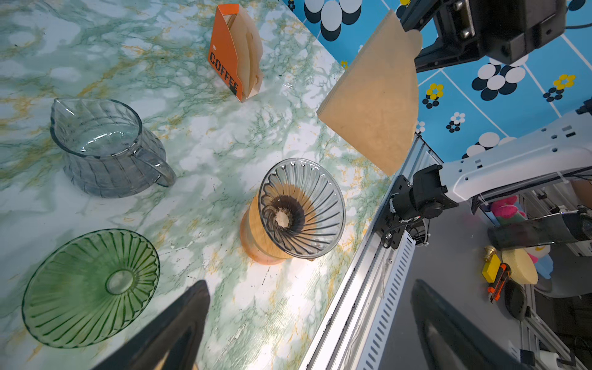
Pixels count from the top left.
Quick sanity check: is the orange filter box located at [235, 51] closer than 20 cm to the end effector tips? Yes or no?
no
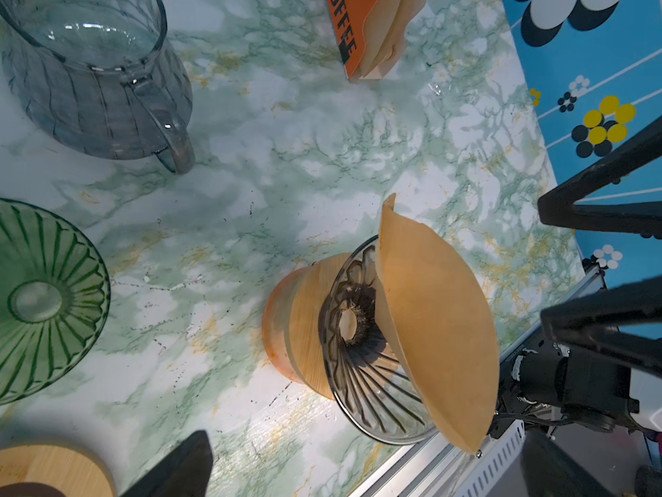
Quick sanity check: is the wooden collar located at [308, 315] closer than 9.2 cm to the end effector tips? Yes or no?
no
